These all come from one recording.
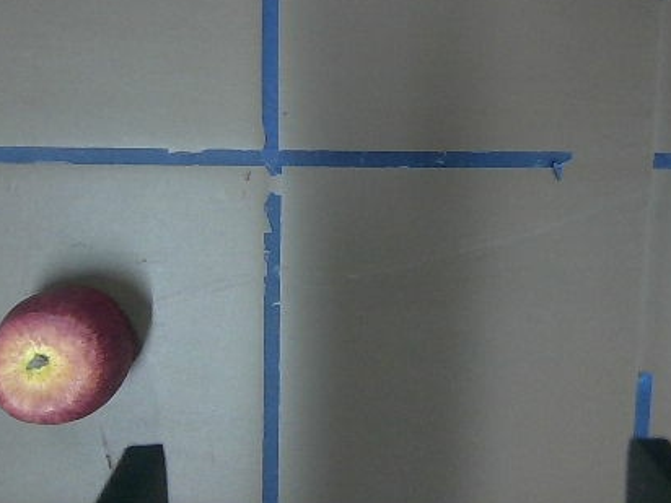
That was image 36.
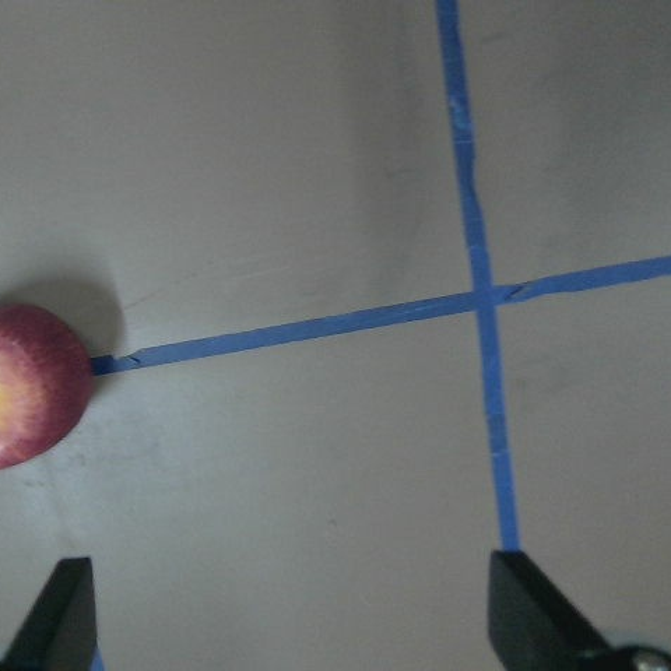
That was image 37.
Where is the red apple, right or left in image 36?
Left

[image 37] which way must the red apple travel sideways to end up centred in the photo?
Right

